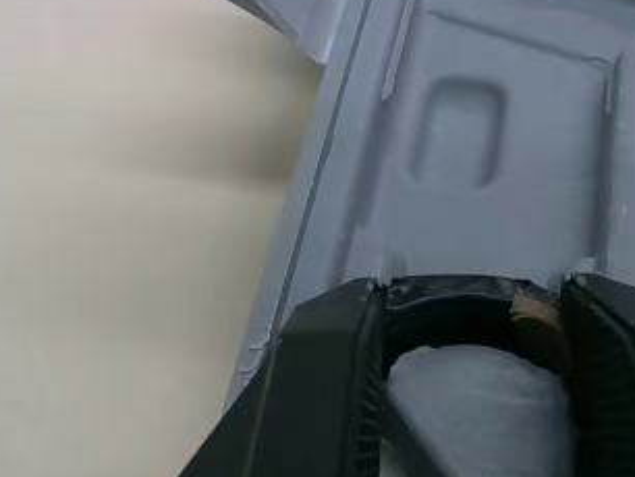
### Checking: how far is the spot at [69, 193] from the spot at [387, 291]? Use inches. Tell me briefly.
From the spot at [69, 193] to the spot at [387, 291] it is 2.7 inches.

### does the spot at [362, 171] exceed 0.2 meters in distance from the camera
no

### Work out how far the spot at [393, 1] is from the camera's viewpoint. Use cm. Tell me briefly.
The spot at [393, 1] has a depth from the camera of 13.7 centimeters.

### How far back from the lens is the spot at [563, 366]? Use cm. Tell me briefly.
The range from the camera to the spot at [563, 366] is 10.1 centimeters.

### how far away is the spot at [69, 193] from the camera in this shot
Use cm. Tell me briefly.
The spot at [69, 193] sits 14.7 centimeters from the camera.

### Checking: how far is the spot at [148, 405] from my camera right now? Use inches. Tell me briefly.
The spot at [148, 405] lies at roughly 4.9 inches from the camera.

